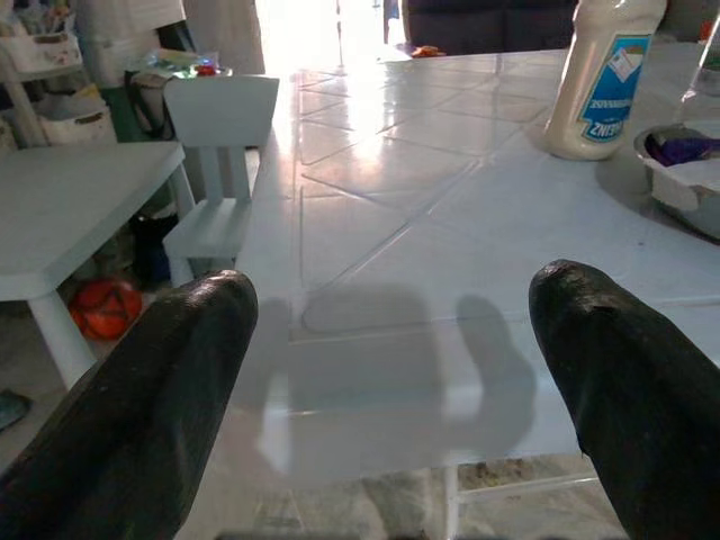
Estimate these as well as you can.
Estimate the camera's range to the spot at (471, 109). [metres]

0.477 m.

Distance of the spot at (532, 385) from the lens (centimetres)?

15.1 cm.

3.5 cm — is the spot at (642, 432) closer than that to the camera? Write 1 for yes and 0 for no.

0

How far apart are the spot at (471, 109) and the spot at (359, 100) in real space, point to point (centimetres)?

13.0 cm.

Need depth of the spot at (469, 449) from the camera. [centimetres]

15.8 cm.

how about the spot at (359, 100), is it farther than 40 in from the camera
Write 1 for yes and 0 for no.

0

